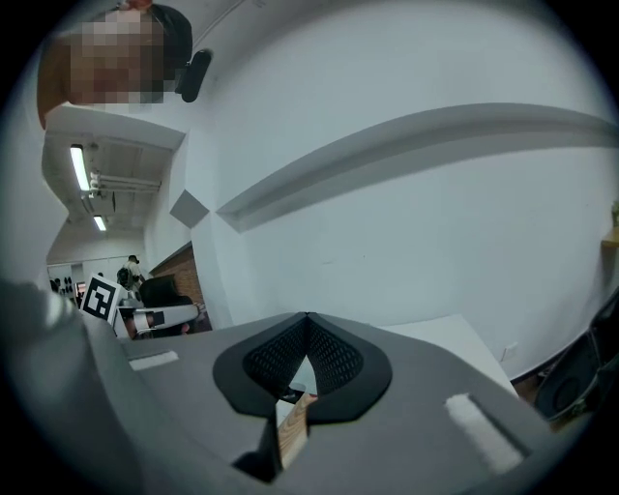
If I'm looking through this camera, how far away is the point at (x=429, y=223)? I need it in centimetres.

About 47 cm.

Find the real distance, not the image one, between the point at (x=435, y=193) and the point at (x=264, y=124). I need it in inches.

Straight line: 32 in.

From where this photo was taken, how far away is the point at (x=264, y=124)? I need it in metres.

Looks like 0.58 m.

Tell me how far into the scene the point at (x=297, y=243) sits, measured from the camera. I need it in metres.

0.73 m.

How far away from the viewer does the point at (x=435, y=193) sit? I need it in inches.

Approximately 17 in.

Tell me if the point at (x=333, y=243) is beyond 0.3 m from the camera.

Yes

